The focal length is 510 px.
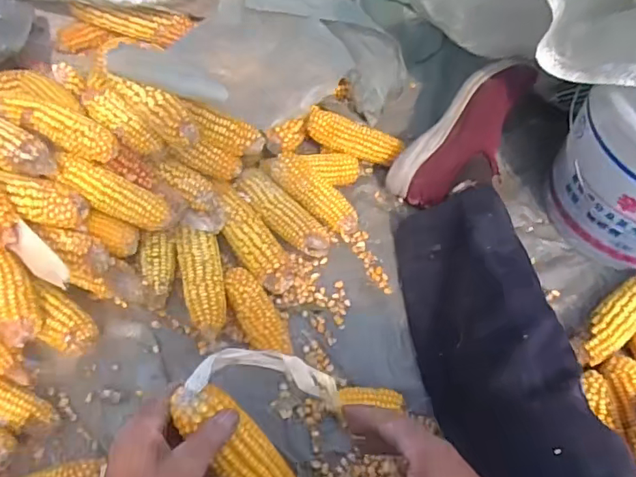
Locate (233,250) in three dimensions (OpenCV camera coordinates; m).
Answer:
(-0.108, 0.015, 0.647)

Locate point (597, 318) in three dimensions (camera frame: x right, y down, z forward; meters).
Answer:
(0.342, 0.098, 0.620)

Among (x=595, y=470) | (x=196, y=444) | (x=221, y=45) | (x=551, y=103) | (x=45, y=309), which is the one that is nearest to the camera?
(x=196, y=444)

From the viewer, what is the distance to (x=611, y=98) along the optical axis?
21.65 inches

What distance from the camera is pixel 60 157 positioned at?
588mm

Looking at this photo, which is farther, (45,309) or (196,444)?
(45,309)

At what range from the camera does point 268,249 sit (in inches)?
24.44

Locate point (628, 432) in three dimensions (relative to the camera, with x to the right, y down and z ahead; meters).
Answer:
(0.322, 0.201, 0.524)

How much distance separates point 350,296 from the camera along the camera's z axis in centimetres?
63.7

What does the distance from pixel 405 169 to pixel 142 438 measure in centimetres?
47.5

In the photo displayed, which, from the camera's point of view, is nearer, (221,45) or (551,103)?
(221,45)

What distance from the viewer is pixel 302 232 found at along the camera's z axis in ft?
2.113

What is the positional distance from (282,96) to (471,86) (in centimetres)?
25.4

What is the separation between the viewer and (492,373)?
0.498 meters

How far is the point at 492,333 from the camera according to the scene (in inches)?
20.62

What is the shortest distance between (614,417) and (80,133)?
66.5 cm

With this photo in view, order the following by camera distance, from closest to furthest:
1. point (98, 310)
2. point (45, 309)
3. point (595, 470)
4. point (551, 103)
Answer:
point (595, 470)
point (45, 309)
point (98, 310)
point (551, 103)

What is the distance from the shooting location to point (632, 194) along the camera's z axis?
0.572 meters

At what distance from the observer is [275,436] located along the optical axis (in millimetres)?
554

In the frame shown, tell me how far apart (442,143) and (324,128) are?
160 mm

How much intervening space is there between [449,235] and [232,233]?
27.1cm

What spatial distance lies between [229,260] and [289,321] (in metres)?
0.116

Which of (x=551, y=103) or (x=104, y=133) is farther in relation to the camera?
(x=551, y=103)
